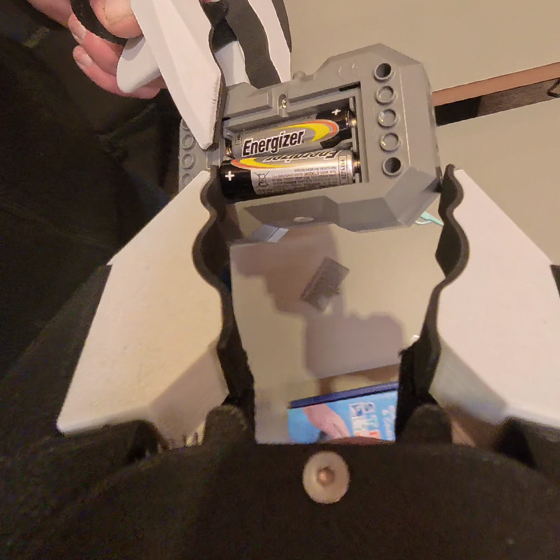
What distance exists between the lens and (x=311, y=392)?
494 millimetres

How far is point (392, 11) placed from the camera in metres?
0.478

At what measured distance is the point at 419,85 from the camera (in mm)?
114

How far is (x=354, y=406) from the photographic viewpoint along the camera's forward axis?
0.418 m

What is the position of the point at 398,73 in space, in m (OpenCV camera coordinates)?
(0.038, -0.067, 0.114)

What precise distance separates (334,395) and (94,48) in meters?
0.362

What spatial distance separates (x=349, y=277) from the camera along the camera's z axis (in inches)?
19.90

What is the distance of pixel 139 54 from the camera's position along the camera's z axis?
165 mm

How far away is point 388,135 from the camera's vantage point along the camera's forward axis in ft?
0.379

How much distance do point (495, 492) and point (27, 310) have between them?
305 mm

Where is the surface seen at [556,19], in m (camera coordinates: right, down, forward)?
(0.348, -0.325, 0.403)

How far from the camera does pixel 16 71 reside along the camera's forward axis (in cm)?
28.3

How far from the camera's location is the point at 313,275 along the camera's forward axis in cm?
52.1

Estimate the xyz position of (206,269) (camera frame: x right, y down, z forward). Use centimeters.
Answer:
(-1.5, -0.3, 9.1)

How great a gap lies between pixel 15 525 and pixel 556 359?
0.266ft

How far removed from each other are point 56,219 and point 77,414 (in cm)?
27.2
